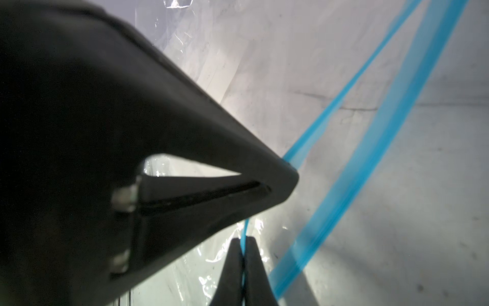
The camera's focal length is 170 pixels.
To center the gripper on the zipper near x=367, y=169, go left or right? Right.
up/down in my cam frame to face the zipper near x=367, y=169 Up.
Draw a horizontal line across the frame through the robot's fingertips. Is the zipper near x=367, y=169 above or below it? Above.
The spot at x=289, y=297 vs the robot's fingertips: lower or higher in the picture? Lower.
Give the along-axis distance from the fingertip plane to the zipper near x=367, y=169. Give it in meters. 0.009 m.
